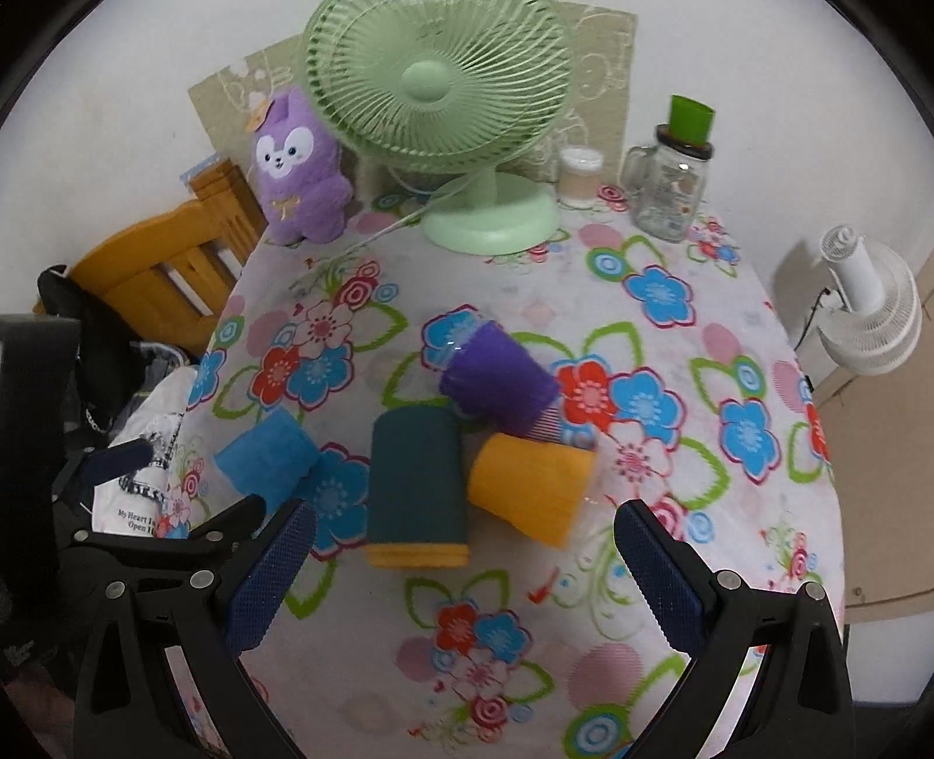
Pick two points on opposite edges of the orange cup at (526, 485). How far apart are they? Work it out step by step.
Physical span: about 5.6 cm
Edge pixels: (512, 525), (543, 442)
Span in the image = sqrt((543 - 512)^2 + (525 - 442)^2) = 89 px
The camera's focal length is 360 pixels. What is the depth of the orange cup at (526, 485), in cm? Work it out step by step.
Depth = focal length * physical span / span in the image = 360 * 5.6 / 89 = 22.7 cm
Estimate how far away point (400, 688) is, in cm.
19.7
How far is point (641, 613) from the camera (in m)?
0.21
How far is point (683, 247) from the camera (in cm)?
36.7
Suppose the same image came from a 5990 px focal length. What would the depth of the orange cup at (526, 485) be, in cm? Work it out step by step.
Depth = focal length * physical span / span in the image = 5990 * 5.6 / 89 = 376.9 cm
